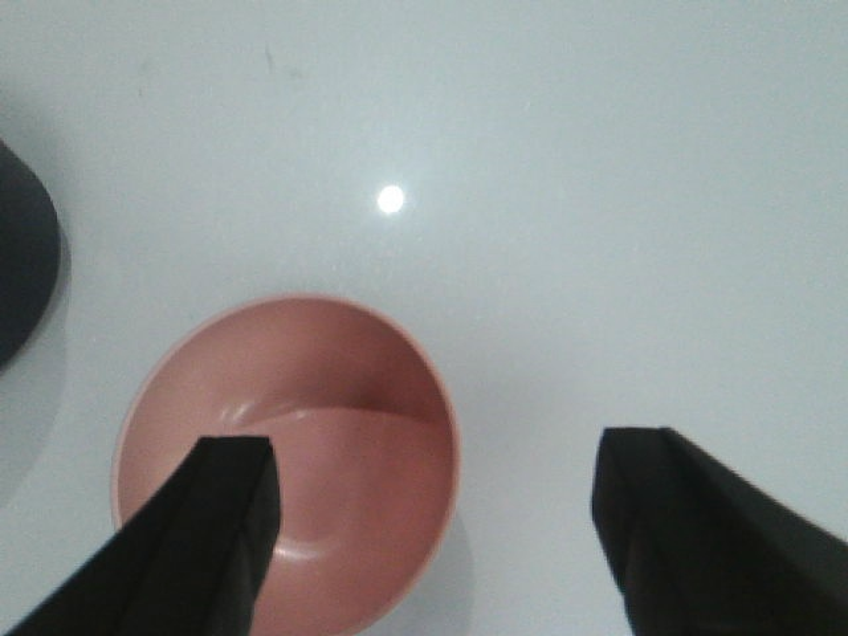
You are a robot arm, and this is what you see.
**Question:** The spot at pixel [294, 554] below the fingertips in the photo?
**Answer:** Yes.

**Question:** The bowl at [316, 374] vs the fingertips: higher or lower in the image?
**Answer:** The bowl at [316, 374] is higher in the image.

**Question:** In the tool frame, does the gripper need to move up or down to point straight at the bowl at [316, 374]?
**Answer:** Shift down.

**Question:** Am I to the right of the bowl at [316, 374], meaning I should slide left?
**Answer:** yes

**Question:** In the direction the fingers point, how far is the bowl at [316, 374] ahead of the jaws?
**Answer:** Close to 158mm.

